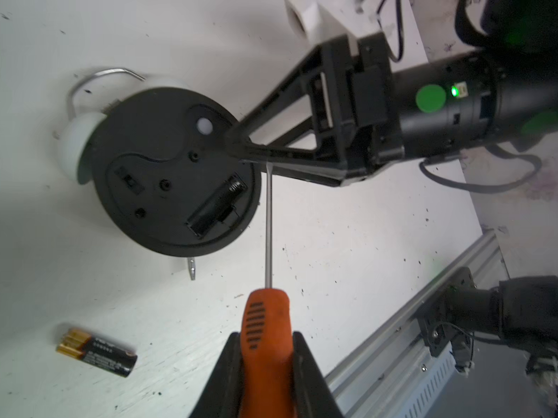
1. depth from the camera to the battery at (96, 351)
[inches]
Roughly 6.5 in from the viewpoint.
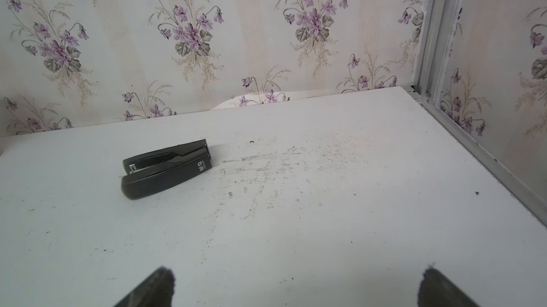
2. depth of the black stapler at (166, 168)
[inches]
Roughly 12.1 in from the viewpoint.
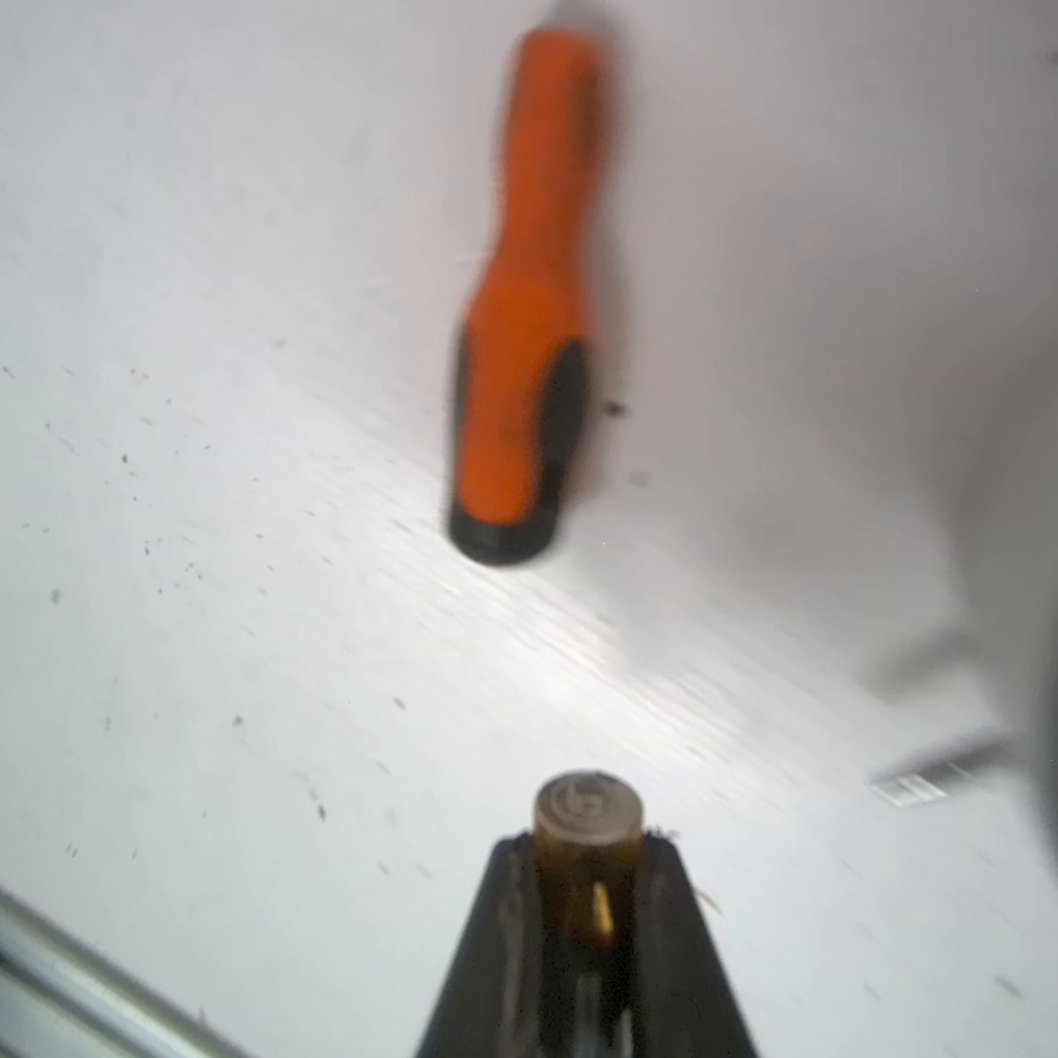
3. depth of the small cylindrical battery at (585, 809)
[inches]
Roughly 3.1 in from the viewpoint.
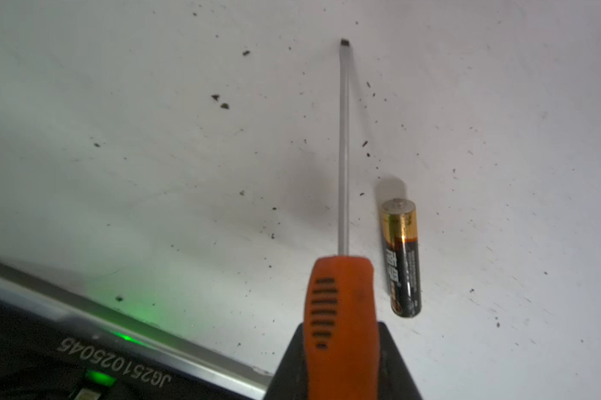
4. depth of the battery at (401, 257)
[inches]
Roughly 4.9 in from the viewpoint.
